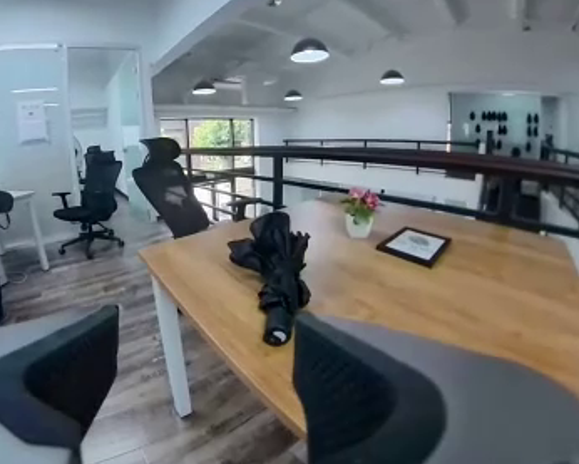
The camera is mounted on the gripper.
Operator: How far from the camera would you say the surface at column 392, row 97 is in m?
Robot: 5.40
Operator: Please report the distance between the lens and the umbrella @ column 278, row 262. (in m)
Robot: 0.50
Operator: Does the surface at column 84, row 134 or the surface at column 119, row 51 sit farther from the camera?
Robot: surface at column 84, row 134
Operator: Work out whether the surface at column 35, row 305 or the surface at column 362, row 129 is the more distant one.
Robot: surface at column 362, row 129
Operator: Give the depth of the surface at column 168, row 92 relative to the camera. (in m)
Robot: 4.22
